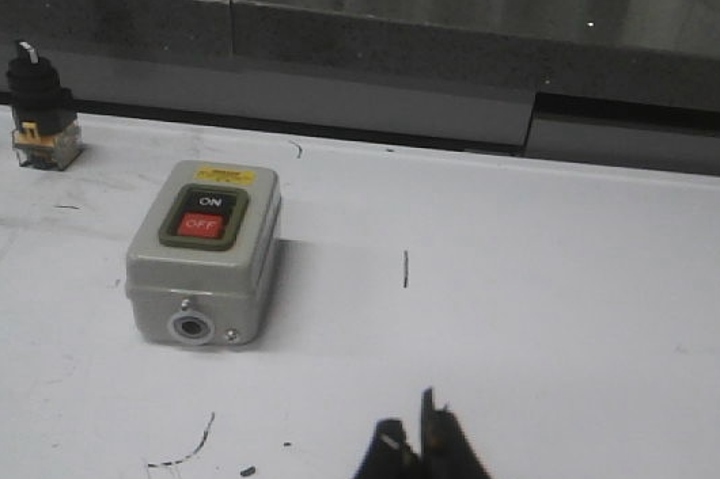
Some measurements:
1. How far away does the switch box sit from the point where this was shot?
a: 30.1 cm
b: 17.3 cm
a
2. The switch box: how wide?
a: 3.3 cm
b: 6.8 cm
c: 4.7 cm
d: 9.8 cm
b
